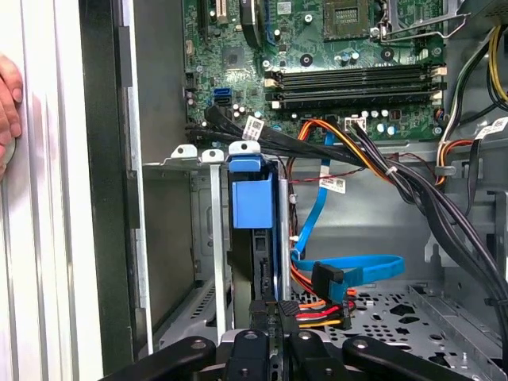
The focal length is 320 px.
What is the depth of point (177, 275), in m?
0.280
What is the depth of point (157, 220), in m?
0.242
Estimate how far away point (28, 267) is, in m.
0.376
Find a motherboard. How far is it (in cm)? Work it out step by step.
Position in the image: (284, 63)
Edges: (186, 70), (441, 70)
Apparent size = 441 - 186 = 255 px
Actual size: about 23.9 cm
Depth = focal length * actual size / apparent size = 320 * 23.9 / 255 = 30.0 cm
